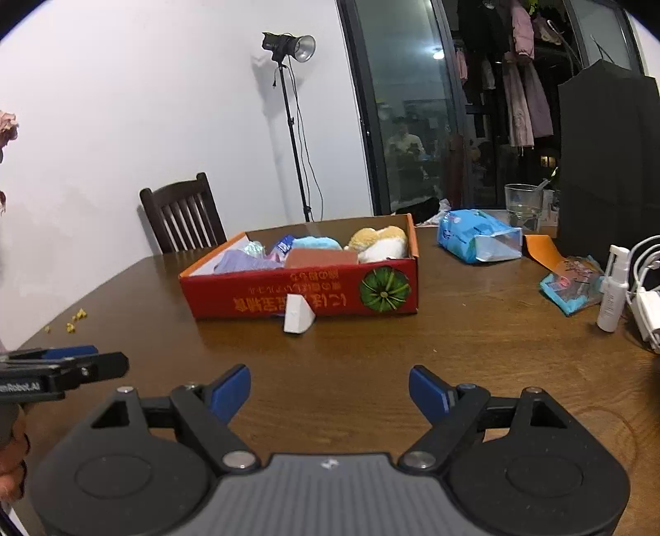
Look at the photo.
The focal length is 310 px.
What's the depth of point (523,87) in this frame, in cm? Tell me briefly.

Point (523,87) is at a depth of 195.0 centimeters.

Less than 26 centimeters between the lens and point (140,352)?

No

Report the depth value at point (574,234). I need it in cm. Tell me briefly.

The camera depth at point (574,234) is 39.7 centimeters.

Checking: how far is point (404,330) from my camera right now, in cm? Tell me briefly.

Looking through the camera, point (404,330) is about 32.6 centimeters away.

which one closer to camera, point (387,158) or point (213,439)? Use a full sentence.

Comparing how far point (387,158) and point (213,439) are from the camera, the nearer is point (213,439).

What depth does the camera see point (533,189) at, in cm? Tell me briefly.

The camera sees point (533,189) at a depth of 46.5 centimeters.

